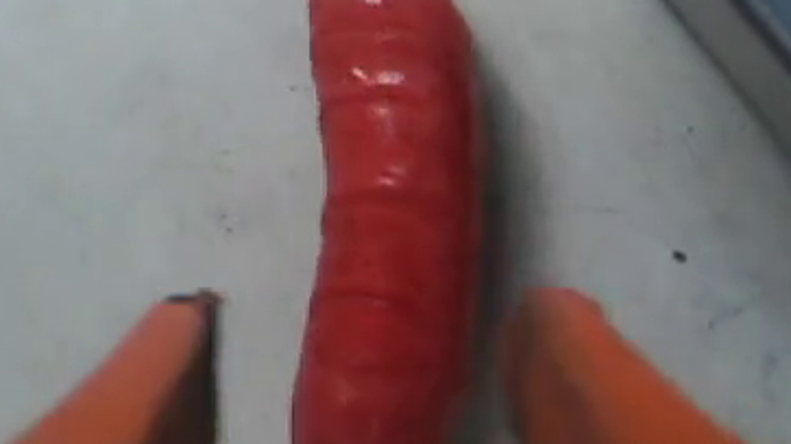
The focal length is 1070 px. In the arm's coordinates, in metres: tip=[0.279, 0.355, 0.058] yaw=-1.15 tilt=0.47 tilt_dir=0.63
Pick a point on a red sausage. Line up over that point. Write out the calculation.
Red sausage: at (388, 338)
Going straight down, the gripper lands at: (399, 322)
Gap right in the picture ≈ -0.002 m
Gap up in the picture ≈ -0.002 m
Picture right, in the arm's axes = (cos(yaw), sin(yaw)) = (cos(-1.15), sin(-1.15)) = (0.408, -0.913)
Picture up, in the arm's axes = (-sin(yaw), cos(yaw)) = (0.913, 0.408)
Move = gap right × picture right + gap up × picture up = -0.002 × (0.408, -0.913) + (-0.002) × (0.913, 0.408) = (-0.003, 0.001) m
New position = tip + move = (0.279, 0.355) + (-0.003, 0.001) = (0.276, 0.356) m
Distance to move = √((-0.003)² + 0.001²) = 0.003 m
Already lined up (within 0.02 m)? 0.003 < 0.02, so yes
